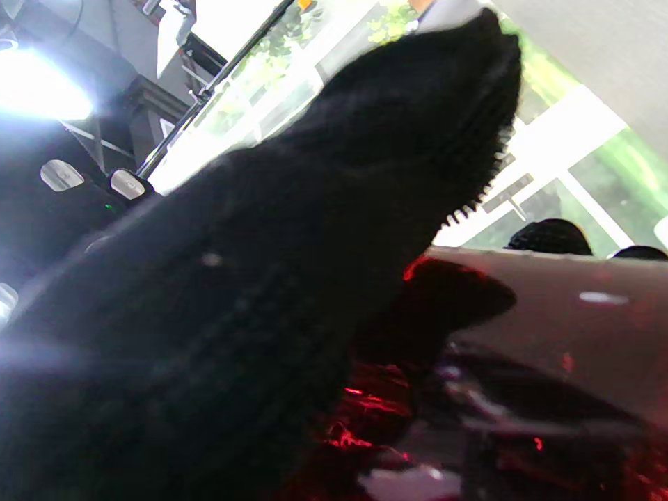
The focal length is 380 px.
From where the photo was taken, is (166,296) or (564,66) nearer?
(166,296)

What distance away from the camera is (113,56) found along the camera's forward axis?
3455 millimetres

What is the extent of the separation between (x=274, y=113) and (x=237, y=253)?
0.908m

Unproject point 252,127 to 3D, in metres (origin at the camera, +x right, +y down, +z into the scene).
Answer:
(-0.193, -0.295, 0.945)

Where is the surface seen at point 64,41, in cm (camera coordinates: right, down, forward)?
(-220.2, -171.1, 330.5)

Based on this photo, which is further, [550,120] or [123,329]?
[550,120]

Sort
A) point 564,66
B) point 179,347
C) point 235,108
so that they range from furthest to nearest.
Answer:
point 235,108
point 564,66
point 179,347

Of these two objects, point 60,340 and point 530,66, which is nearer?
point 60,340

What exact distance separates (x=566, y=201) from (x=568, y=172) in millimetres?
38

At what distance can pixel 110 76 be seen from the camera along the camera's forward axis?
3.500 meters

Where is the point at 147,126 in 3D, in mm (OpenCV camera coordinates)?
(-1616, -1076, 3459)

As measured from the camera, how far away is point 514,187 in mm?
510

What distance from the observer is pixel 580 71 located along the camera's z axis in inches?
17.99

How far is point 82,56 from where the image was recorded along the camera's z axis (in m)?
3.411

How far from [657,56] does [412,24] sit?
488mm

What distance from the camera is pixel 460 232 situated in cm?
54.5

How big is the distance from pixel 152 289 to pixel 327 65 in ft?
2.856

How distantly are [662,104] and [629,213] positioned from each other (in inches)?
4.98

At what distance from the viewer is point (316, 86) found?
83.5 centimetres

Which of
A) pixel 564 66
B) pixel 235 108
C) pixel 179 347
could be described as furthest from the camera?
pixel 235 108

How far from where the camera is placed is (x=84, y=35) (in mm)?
3332

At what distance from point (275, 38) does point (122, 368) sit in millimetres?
1074

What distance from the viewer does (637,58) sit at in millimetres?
341
